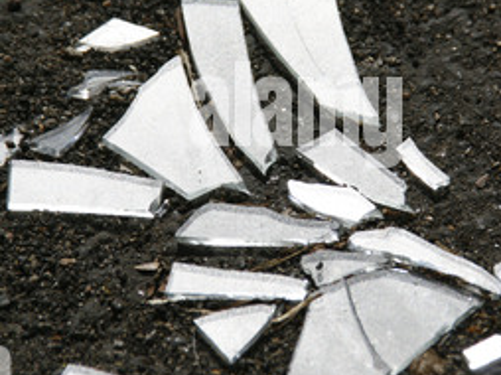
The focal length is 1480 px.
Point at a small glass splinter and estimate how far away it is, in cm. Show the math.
Position in the image: (251, 229)
Edges: (182, 227), (338, 233)
Apparent span = √((338 - 182)² + (233 - 227)²) = 156 px
Real span ≈ 6.1 cm
Depth = focal length × real span / apparent span = 1480 × 6.1 / 156 = 57.9 cm
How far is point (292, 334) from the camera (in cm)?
56.4
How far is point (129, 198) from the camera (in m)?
0.59
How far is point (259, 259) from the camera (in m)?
0.58
